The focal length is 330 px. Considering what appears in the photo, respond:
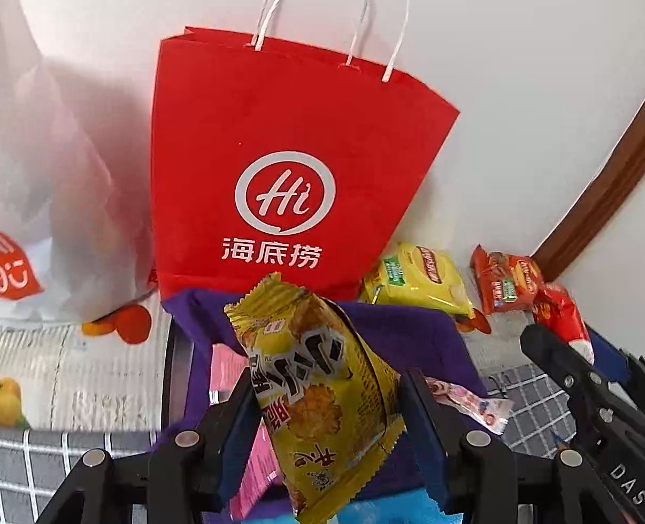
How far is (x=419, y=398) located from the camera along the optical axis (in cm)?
8.8

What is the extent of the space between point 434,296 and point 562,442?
31.3 cm

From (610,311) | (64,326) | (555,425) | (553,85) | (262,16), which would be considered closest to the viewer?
(262,16)

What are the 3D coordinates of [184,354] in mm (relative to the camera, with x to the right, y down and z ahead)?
(-134, 87, 289)

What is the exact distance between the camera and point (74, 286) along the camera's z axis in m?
0.233

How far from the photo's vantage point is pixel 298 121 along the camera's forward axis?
225 mm

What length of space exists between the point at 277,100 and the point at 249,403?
0.197 m

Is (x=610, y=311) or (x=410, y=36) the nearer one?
(x=410, y=36)

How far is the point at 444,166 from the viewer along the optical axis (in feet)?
1.350

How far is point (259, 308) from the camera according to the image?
0.096 m

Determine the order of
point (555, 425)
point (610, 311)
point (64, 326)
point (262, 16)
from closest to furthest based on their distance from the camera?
1. point (262, 16)
2. point (64, 326)
3. point (555, 425)
4. point (610, 311)

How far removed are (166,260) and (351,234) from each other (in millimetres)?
180

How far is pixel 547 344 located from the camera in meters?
0.128

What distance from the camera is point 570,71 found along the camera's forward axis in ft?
0.983

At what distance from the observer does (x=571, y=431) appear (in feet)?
1.178

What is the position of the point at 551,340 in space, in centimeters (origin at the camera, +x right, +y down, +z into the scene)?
(11.0, 3.5, 12.6)

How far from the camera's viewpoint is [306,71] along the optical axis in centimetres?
19.8

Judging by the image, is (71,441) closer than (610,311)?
Yes

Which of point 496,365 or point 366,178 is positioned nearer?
point 366,178

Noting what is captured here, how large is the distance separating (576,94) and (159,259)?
22.95 inches

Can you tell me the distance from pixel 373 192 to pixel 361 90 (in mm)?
95

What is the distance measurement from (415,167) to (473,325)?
0.313 metres

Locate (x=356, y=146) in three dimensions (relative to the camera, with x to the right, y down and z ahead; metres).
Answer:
(0.026, -0.091, 0.248)
